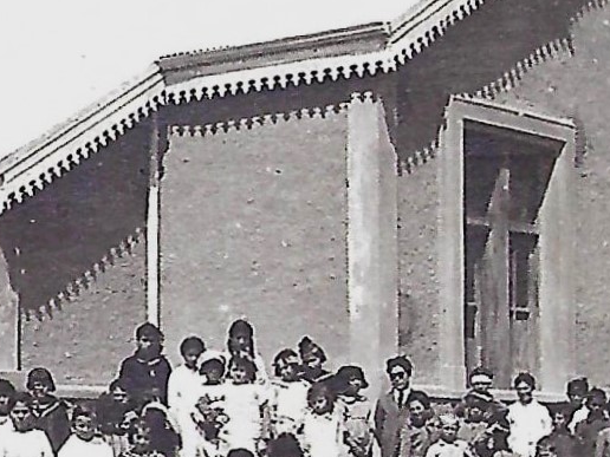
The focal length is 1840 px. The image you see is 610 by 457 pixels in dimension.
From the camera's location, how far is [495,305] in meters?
8.74

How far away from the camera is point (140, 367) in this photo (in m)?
8.04

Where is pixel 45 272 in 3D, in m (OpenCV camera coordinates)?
(-1.11, 0.19, 7.93)

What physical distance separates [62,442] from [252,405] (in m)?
0.83

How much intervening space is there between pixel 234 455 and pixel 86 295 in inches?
37.2

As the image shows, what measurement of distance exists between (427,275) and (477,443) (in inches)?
30.8

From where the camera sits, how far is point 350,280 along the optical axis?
8.13 meters

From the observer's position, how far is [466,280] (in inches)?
340

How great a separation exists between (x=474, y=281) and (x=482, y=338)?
271 millimetres

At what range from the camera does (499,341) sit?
8709mm

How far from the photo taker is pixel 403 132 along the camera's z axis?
27.2 feet

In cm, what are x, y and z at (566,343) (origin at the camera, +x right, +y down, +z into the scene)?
(126, 55, 884)

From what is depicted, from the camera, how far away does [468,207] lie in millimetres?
8700

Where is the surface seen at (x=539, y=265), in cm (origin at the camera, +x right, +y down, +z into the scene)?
(114, 18, 894)

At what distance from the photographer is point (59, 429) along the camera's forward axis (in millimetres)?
7830

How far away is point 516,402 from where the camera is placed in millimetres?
8583

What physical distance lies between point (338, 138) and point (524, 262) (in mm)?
1282

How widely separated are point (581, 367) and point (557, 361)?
122mm
